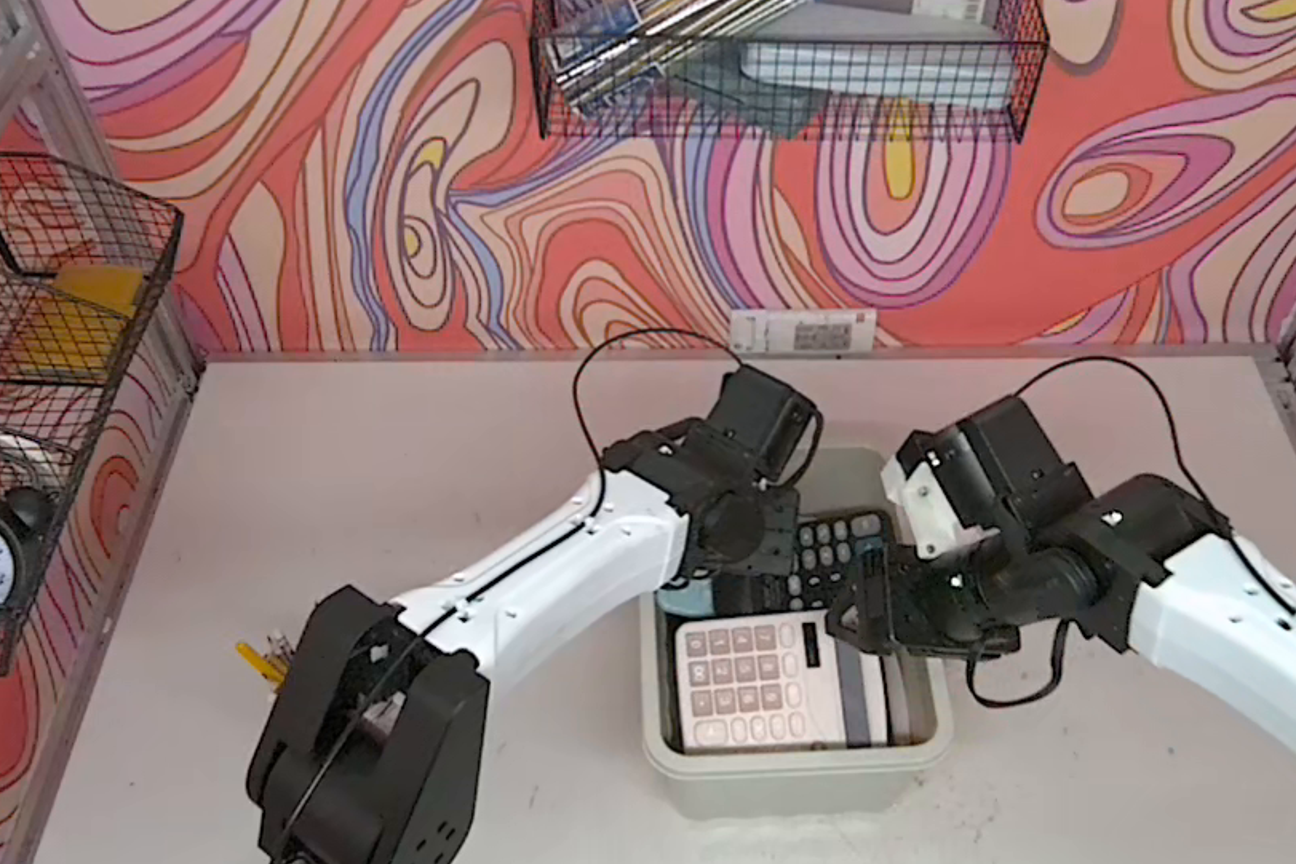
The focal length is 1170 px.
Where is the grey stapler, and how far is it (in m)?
(913, 53), 0.898 m
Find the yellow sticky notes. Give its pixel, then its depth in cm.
(77, 328), 79.9 cm
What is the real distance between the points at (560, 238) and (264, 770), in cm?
71.6
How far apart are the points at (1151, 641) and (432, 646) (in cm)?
34.0
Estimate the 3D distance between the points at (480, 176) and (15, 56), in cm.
38.4
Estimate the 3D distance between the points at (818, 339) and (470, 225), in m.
0.375
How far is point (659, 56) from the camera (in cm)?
82.1
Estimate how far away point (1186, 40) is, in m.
1.012
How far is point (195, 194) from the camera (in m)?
1.112
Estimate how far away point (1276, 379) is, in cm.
124.9
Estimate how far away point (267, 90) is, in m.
1.032
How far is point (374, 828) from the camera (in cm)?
52.0
